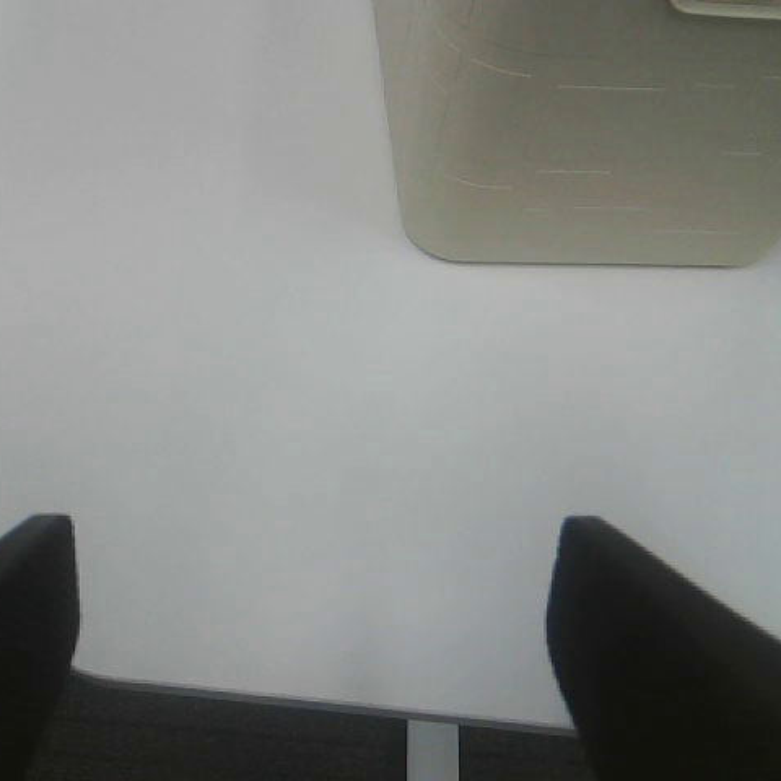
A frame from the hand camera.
On the wrist cam picture, the beige basket at pixel (591, 147) is away from where the fingers aim, vertically, by 1.2 inches up.
The forward offset of the beige basket at pixel (591, 147) from the gripper's fingertips along the gripper's pointing direction is 11.1 inches.
Centering the tool tip on the beige basket at pixel (591, 147) calls for a sideways translation of 5.2 inches to the right.
